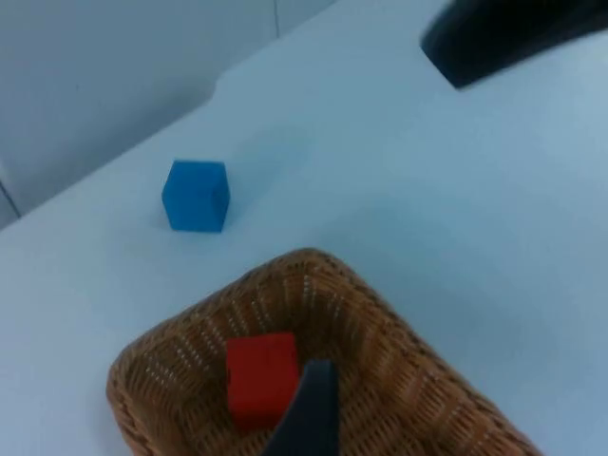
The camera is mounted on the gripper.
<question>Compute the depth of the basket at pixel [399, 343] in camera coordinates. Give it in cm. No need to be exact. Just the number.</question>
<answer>42</answer>
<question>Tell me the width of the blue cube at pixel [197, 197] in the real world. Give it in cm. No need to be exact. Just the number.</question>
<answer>7</answer>
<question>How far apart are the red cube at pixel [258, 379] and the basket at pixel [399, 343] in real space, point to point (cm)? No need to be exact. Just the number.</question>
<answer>10</answer>
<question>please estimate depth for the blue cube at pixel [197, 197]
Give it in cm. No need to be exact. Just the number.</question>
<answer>54</answer>
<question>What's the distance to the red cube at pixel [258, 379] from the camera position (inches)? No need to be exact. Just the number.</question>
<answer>16</answer>
